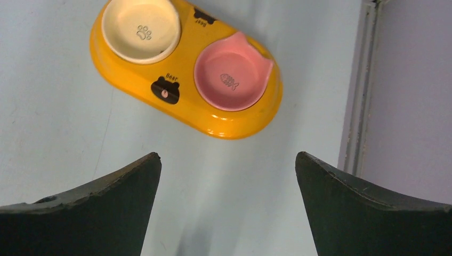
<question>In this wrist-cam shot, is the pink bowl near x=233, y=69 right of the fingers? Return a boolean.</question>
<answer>True</answer>
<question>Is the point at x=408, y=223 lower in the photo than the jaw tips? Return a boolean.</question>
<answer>True</answer>
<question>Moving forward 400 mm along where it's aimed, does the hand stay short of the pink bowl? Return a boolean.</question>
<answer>False</answer>
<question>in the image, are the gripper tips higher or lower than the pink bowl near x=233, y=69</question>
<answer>Lower</answer>
